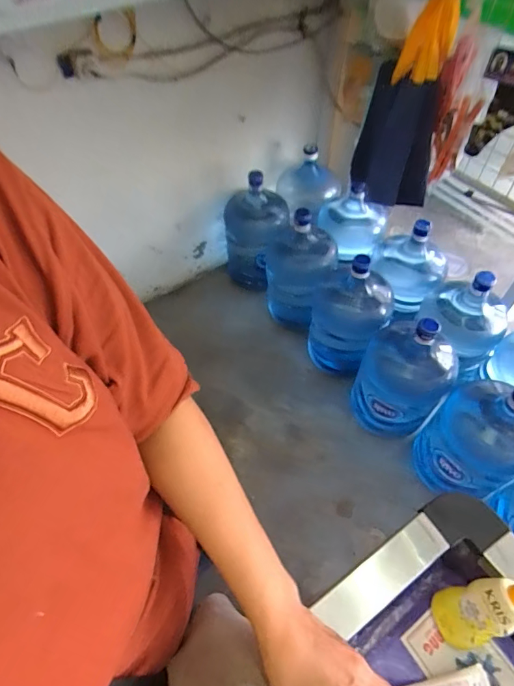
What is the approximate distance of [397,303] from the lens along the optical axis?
154.5cm

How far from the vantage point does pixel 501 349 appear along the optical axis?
1.375 m

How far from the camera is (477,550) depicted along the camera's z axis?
43.8 centimetres

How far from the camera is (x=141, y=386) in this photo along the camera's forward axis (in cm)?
31.7

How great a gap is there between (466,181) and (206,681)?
145.6cm

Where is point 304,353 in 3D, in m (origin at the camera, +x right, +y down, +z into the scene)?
(0.197, 0.042, 1.694)

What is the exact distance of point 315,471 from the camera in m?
1.381

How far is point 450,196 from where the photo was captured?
1428mm

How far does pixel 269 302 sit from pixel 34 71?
1.080 metres

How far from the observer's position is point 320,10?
4.250ft

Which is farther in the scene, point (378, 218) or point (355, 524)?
point (378, 218)

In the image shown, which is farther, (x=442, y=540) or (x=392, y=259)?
(x=392, y=259)

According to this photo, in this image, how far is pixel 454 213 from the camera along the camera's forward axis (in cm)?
215.2

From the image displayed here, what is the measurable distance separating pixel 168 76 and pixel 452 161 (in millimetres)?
855

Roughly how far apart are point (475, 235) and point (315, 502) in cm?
149.2

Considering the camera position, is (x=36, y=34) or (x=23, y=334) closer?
(x=23, y=334)

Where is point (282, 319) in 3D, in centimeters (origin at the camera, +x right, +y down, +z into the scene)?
(10.7, -9.9, 175.7)

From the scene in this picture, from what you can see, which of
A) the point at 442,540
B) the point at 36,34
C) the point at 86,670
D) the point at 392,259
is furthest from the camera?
the point at 392,259

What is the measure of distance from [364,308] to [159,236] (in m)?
0.894

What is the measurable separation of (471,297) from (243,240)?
0.899 metres

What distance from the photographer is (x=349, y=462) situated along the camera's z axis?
1.474 m

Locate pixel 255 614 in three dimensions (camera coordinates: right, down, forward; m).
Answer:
(-0.001, 0.224, 0.339)

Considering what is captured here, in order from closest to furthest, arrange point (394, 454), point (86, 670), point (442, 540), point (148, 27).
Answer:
point (86, 670) < point (442, 540) < point (148, 27) < point (394, 454)
